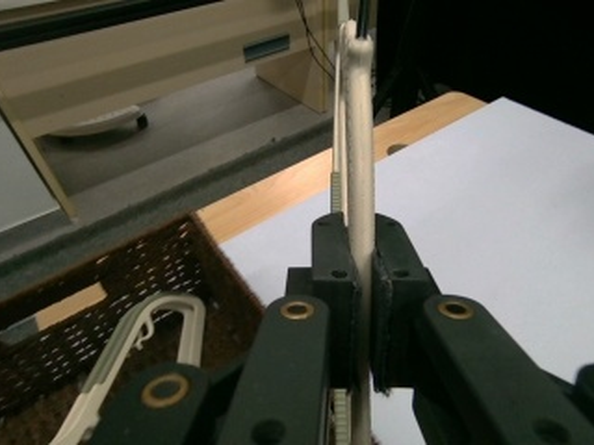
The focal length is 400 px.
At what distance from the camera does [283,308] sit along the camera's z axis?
2.87 inches

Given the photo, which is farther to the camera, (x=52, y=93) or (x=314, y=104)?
(x=314, y=104)

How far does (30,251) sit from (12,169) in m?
0.274

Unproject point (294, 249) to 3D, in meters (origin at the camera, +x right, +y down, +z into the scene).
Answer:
(-0.003, 0.032, 0.479)

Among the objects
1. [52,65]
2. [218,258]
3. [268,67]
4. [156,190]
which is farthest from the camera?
[268,67]

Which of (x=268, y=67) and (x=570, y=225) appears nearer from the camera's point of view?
(x=570, y=225)

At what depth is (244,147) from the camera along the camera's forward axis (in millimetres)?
1721

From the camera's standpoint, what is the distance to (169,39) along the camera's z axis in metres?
1.342

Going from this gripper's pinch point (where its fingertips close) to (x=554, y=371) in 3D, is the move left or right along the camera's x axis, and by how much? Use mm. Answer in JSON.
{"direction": "right", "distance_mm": 218}

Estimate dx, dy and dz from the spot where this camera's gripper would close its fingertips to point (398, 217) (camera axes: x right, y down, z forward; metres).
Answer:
(0.115, -0.012, 0.396)

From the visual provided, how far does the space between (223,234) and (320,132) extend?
1.334 metres

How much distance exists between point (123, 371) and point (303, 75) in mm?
1723

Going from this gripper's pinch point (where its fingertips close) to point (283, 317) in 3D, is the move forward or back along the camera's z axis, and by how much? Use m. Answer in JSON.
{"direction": "back", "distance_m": 0.042}

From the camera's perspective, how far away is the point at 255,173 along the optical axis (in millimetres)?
1584

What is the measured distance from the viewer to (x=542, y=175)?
55.7cm

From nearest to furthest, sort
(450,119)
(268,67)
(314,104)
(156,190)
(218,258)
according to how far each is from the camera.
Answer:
1. (218,258)
2. (450,119)
3. (156,190)
4. (314,104)
5. (268,67)

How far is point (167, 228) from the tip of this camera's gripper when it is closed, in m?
0.270

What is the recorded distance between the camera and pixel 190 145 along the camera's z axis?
5.722 feet

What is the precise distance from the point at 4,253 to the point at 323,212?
1286 millimetres

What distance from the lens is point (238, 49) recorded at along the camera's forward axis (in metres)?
1.501

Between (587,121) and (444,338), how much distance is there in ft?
4.135

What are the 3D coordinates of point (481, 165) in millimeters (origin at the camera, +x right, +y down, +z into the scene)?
(272, -83, 580)

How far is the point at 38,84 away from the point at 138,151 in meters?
0.549

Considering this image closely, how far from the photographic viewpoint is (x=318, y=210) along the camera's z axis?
526mm

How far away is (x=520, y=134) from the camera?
63.5 cm

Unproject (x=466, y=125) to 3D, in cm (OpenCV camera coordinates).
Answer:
(28.6, -16.4, 66.3)

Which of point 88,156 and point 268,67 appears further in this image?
point 268,67
